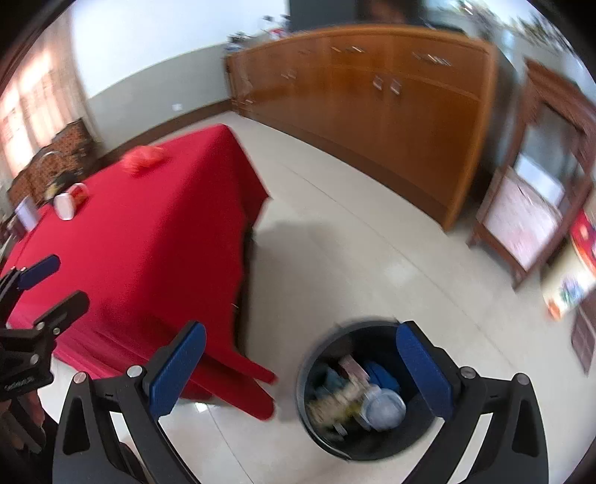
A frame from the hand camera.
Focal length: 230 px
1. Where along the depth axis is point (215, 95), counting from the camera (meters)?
2.207 m
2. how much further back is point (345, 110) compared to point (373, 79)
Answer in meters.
0.253 m
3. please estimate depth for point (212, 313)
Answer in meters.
0.323 m
